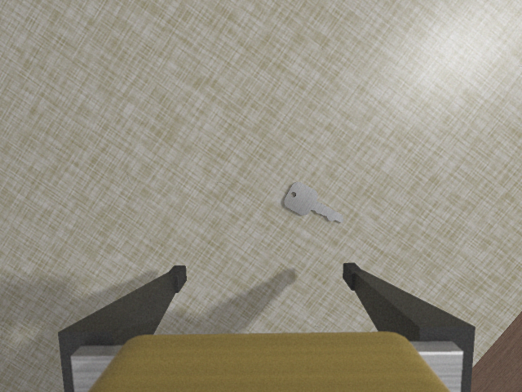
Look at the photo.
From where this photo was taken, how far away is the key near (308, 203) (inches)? Depth: 8.1 inches.
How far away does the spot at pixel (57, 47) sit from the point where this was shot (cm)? 19.6 centimetres or so.
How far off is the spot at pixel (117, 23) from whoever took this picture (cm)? About 19.4 centimetres from the camera.
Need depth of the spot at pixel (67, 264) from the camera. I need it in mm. Roughly 215 millimetres from the viewpoint.
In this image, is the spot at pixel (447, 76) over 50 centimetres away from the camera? no
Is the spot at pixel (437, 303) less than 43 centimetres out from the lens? yes
